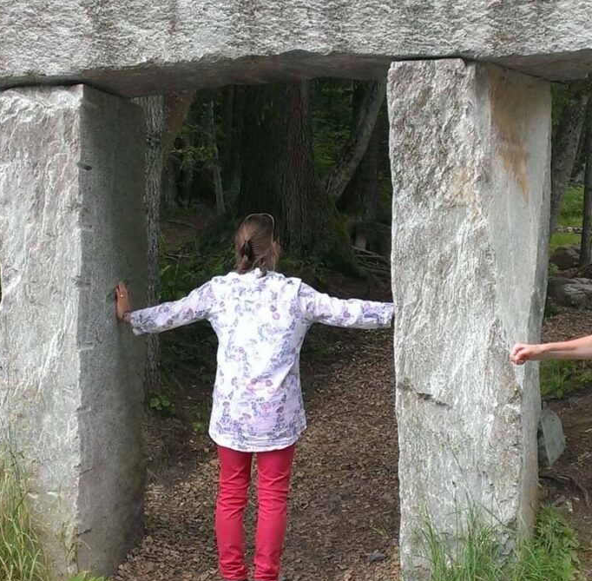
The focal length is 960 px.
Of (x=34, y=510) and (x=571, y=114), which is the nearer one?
(x=34, y=510)

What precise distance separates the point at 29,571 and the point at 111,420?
0.75 m

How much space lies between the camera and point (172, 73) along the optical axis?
400 centimetres

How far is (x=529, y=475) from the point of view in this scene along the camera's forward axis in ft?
13.1

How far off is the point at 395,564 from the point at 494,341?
129cm

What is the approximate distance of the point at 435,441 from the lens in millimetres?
3791

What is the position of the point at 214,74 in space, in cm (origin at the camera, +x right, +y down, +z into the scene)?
(-33, -89, 404)

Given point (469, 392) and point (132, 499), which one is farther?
point (132, 499)

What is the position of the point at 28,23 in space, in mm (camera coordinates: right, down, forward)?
(-1067, -1062, 3939)

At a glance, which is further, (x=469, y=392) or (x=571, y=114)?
(x=571, y=114)

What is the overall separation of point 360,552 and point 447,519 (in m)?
1.07

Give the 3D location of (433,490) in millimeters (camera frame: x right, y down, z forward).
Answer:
(554, 805, 3801)

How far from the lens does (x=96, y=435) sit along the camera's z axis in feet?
14.0

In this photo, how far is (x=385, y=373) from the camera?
306 inches

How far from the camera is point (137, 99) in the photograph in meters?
5.35

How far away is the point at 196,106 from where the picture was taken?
30.6 ft

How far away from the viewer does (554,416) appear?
16.4 feet

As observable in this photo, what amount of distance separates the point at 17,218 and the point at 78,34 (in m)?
0.82

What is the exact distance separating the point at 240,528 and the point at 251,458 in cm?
38

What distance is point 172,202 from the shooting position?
36.7 ft

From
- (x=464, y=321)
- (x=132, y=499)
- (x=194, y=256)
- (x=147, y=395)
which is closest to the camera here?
(x=464, y=321)

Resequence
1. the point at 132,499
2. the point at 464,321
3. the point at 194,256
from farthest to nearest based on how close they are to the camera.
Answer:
the point at 194,256 > the point at 132,499 > the point at 464,321

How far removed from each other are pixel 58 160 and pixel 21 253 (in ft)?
1.42
